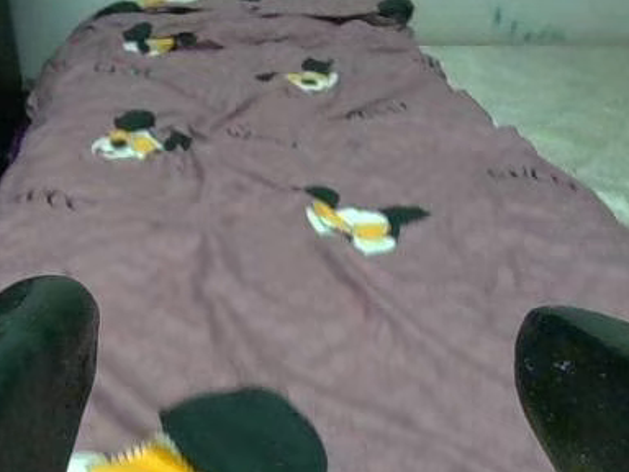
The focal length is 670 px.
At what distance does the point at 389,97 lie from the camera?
3.246 feet

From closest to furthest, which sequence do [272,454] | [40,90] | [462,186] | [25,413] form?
[25,413] < [272,454] < [462,186] < [40,90]

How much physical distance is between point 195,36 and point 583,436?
1178 mm

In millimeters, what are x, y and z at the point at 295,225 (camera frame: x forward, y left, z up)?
(647, 19, 10)

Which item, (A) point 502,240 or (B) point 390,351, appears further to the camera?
(A) point 502,240

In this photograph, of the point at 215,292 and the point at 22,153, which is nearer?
the point at 215,292

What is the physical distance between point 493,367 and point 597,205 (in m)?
0.327

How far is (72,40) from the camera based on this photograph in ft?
3.891

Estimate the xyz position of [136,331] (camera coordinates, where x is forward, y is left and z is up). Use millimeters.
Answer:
(493, 135, -72)

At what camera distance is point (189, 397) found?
43.3 centimetres

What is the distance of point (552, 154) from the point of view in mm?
921

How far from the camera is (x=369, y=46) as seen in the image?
3.949ft

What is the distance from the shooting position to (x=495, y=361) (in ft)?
1.581

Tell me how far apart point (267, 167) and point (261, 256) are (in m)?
0.200

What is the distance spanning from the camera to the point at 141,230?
2.056 ft

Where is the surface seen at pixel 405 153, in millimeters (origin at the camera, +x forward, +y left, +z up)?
(823, -108, 99)

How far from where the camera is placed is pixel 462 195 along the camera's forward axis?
72.3 cm

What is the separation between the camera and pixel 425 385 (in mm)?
455

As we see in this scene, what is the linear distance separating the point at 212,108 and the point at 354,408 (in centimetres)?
58.7

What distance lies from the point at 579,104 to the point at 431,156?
1.443 feet

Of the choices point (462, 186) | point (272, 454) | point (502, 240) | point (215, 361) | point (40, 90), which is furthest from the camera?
point (40, 90)

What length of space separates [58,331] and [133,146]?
763 mm

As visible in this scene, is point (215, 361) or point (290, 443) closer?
point (290, 443)
